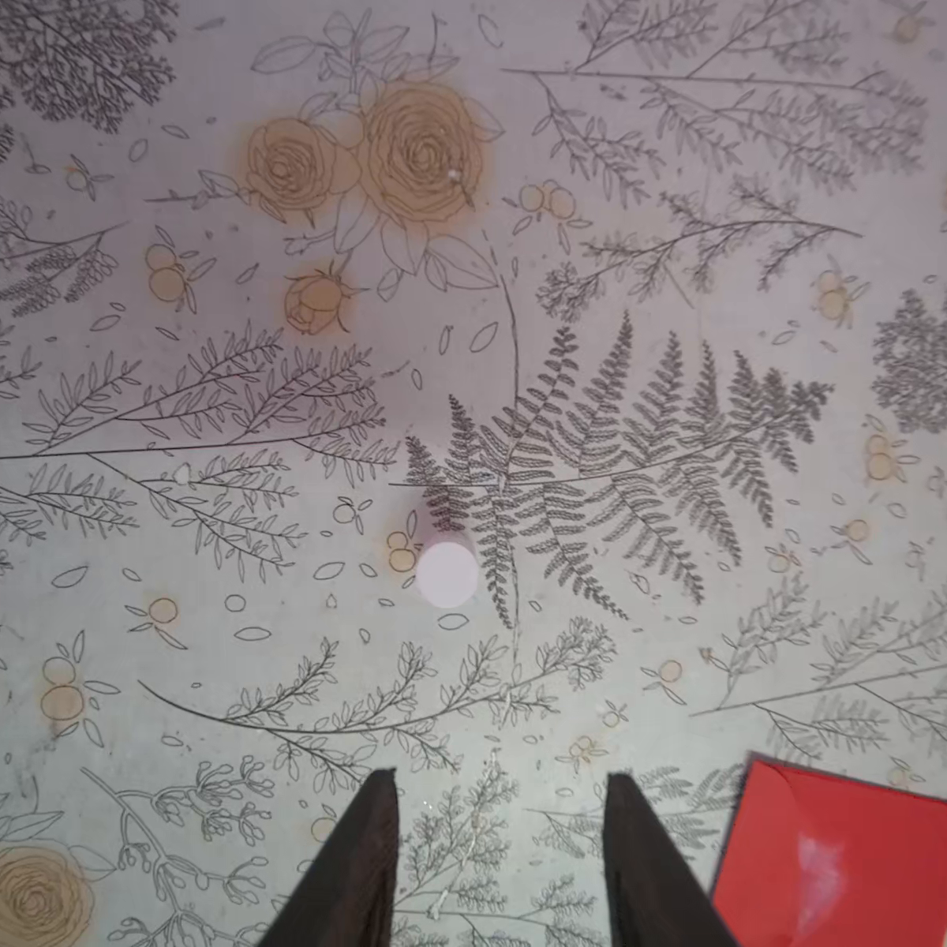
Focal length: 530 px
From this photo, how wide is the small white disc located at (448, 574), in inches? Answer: 0.7 in
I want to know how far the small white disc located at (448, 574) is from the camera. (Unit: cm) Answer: 16.2 cm
